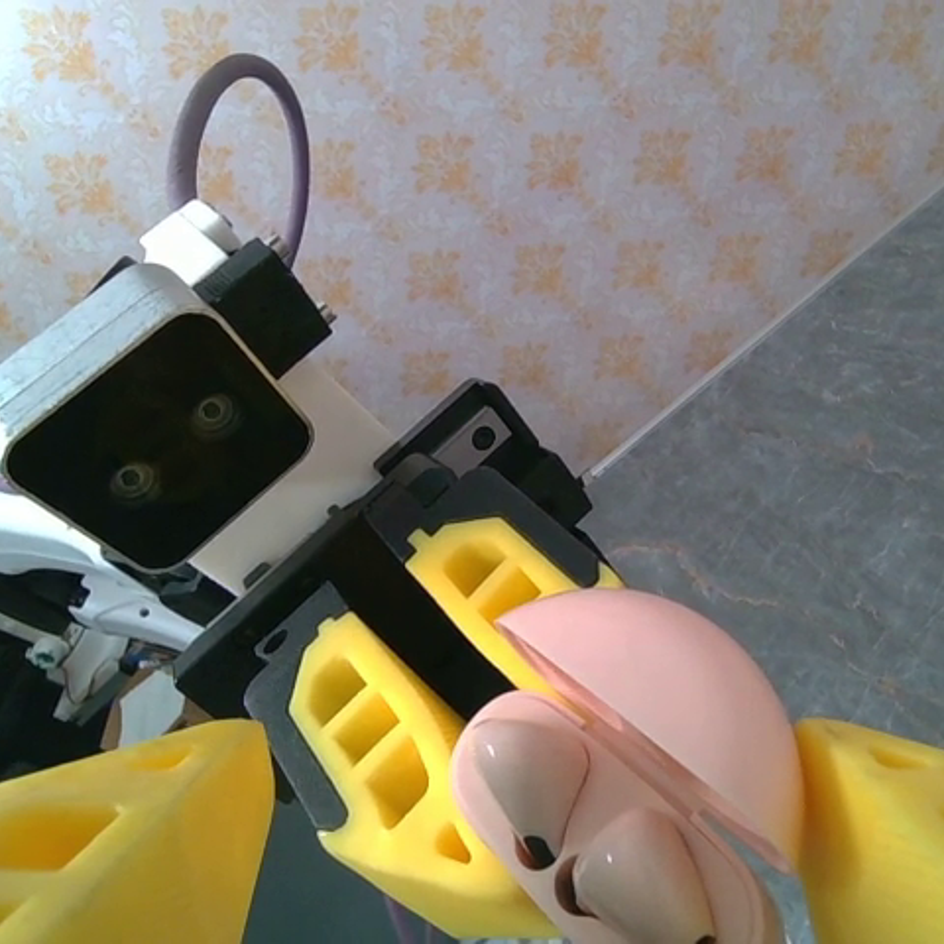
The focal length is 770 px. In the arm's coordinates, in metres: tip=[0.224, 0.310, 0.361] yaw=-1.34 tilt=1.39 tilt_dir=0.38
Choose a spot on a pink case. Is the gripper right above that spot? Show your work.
Pink case: at (679, 718)
Where the gripper would land: (542, 765)
Error right in the picture ≈ 0.021 m
Error up in the picture ≈ -0.003 m
Picture right, in the arm's axes = (cos(yaw), sin(yaw)) = (cos(-1.34), sin(-1.34)) = (0.229, -0.973)
Picture up, in the arm's axes = (-sin(yaw), cos(yaw)) = (0.973, 0.229)
Move = error right × picture right + error up × picture up = 0.021 × (0.229, -0.973) + (-0.003) × (0.973, 0.229) = (0.002, -0.021) m
Goal = tip + move = (0.224, 0.310) + (0.002, -0.021) = (0.226, 0.289) m
Distance to move = √(0.002² + (-0.021)²) = 0.021 m
Lined up (within 0.02 m)? 0.021 ≥ 0.02, so no
